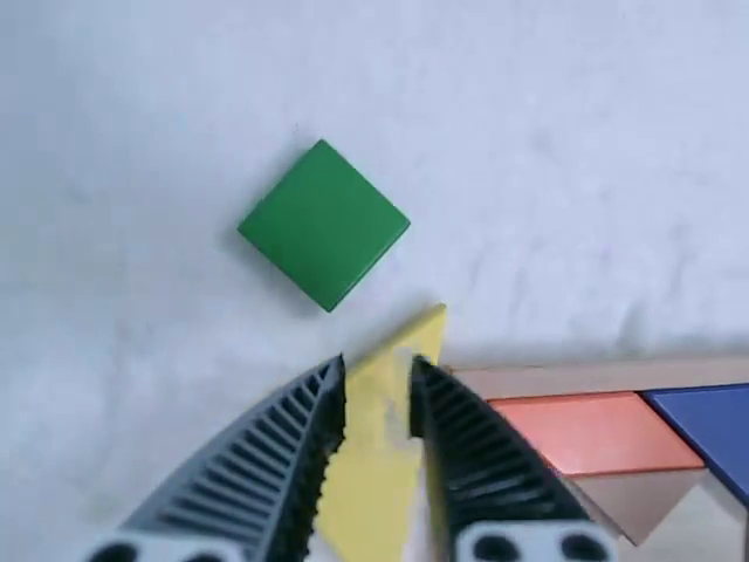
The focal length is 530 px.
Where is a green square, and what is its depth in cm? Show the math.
Position in the image: (325, 223)
Endpoints: (277, 182), (370, 268)
Size in pixels = √((370 - 277)² + (268 - 182)²) = 127 px
Real size ≈ 3.5 cm
Distance from the camera = focal length · real size / size in pixels = 530 · 3.5 / 127 = 14.6 cm
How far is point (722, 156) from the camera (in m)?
0.162
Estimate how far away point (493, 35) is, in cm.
15.6
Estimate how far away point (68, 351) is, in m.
0.147
